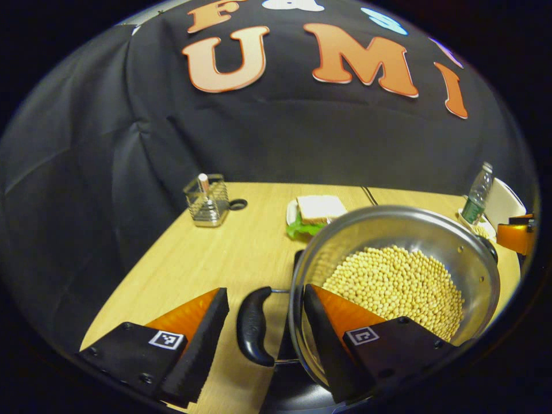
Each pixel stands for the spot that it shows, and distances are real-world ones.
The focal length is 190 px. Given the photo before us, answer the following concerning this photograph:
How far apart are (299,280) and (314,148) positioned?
1.554 feet

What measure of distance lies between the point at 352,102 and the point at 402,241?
442 millimetres

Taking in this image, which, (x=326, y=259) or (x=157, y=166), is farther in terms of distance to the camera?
(x=157, y=166)

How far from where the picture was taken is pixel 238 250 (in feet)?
1.052

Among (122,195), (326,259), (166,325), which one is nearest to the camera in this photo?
(166,325)

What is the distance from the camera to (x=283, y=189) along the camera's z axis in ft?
1.807

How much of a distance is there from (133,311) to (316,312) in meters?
0.277

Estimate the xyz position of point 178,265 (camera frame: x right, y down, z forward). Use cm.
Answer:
(-17.2, 12.1, 27.6)

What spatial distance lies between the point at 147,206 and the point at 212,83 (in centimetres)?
54.5

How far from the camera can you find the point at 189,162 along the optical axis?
0.615m

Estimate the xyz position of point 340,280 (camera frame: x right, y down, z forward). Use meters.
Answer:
(0.078, 0.099, 0.191)

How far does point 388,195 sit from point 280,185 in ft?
1.145

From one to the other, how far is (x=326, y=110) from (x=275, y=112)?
0.149m

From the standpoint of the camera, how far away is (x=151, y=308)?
0.613 feet

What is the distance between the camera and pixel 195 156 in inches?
23.79

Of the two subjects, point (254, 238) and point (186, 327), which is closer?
point (186, 327)

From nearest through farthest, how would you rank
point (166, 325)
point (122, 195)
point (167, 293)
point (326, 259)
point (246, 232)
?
1. point (166, 325)
2. point (326, 259)
3. point (167, 293)
4. point (246, 232)
5. point (122, 195)

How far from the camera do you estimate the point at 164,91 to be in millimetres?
438

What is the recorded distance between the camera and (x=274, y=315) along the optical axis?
0.659 feet

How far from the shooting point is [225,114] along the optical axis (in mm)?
491

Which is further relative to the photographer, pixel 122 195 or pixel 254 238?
pixel 122 195

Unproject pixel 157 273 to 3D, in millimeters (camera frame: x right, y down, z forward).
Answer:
(-206, 135, 252)

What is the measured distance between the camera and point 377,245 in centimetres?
22.3
